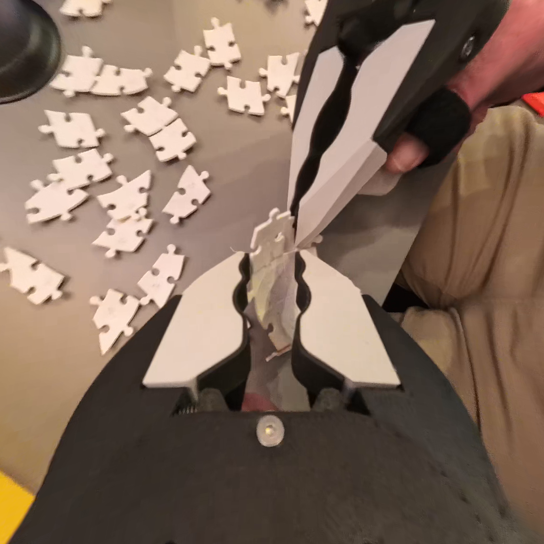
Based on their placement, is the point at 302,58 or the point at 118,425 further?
the point at 302,58

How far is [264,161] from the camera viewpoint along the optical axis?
18.2 centimetres

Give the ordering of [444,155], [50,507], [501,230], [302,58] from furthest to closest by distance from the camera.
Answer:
[501,230] > [302,58] > [444,155] > [50,507]

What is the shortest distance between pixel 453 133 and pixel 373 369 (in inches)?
4.42

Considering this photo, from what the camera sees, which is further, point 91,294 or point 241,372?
point 91,294

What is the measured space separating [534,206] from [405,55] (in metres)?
0.26

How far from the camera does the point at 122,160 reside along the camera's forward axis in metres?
0.17

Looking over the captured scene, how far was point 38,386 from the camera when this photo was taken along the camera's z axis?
0.501 feet

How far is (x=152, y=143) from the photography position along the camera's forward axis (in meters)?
0.17

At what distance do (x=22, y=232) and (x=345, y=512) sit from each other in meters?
0.23

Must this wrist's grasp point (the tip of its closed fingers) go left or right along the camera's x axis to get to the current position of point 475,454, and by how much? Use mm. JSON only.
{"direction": "right", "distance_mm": 43}

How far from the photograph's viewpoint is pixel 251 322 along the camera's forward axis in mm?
170

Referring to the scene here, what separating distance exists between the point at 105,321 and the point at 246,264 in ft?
0.38

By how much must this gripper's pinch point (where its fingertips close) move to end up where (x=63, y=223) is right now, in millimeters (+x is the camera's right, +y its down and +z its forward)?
(-150, -25, 21)

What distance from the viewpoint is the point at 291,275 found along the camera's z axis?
0.494 ft

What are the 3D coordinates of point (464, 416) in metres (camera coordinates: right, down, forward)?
(0.046, 0.035, 0.055)

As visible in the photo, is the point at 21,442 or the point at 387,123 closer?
the point at 387,123

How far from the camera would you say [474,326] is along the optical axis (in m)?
0.24

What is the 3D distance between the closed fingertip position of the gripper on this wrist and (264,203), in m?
0.06

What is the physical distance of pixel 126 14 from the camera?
0.597 feet

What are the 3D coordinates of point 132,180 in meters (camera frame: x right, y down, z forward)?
(-0.103, -0.067, 0.169)

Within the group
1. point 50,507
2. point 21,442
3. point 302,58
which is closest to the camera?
point 50,507

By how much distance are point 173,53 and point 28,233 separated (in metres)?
0.18

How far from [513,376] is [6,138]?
45.7 cm

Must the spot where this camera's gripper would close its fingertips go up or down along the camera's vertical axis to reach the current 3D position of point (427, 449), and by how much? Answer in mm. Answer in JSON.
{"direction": "down", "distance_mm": 48}

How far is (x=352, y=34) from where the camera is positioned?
0.366ft

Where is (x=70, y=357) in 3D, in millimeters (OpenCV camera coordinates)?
(-138, 59, 156)
